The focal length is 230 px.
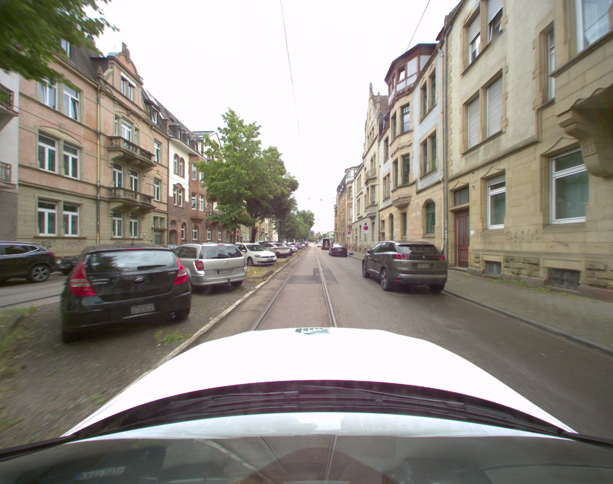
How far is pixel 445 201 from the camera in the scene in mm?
11716

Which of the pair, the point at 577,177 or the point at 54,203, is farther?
the point at 54,203

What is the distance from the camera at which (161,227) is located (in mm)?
23299

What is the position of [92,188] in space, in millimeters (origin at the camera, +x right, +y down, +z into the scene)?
(-14998, -3566, 15774)

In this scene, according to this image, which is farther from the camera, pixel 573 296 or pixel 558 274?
pixel 558 274

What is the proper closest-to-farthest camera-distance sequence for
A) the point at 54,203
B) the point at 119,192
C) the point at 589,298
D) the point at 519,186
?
the point at 589,298, the point at 519,186, the point at 54,203, the point at 119,192

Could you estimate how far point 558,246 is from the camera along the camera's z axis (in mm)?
6347

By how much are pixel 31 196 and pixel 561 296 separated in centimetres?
2275

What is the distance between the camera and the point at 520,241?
750cm

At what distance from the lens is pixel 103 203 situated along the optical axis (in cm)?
1651

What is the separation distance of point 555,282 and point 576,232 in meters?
1.50

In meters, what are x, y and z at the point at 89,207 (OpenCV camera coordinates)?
(-15.03, -2.20, 15.59)

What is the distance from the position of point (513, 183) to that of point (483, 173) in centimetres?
150

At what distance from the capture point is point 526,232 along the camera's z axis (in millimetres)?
7291

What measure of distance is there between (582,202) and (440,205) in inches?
255

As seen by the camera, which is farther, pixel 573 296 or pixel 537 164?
pixel 537 164

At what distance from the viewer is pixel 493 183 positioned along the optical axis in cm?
892

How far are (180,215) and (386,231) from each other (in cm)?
2254

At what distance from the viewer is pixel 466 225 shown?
1059cm

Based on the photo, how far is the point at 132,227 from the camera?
1942 centimetres

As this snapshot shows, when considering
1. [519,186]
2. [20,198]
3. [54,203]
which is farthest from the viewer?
[54,203]

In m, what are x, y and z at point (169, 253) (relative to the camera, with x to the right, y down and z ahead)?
(-2.72, 0.25, 4.43)

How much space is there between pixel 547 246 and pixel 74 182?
23.5m
